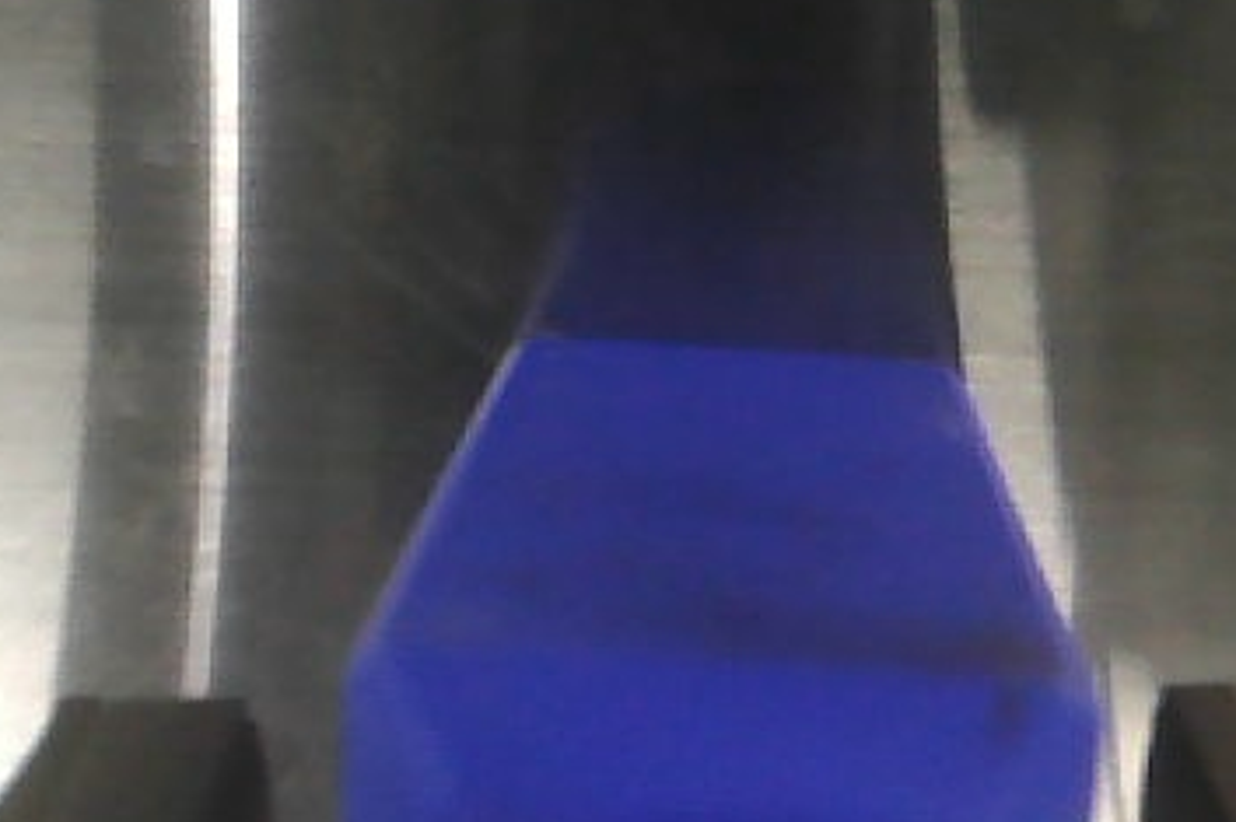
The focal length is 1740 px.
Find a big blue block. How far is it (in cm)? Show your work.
Position in the image: (723, 725)
Opposite edges: (346, 785), (1088, 794)
Size in pixels = √((1088 − 346)² + (794 − 785)²) = 742 px
True size ≈ 4.2 cm
Distance = focal length × true size / size in pixels = 1740 × 4.2 / 742 = 9.8 cm
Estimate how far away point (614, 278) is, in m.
0.170
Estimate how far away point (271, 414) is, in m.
0.174
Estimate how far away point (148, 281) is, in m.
0.171
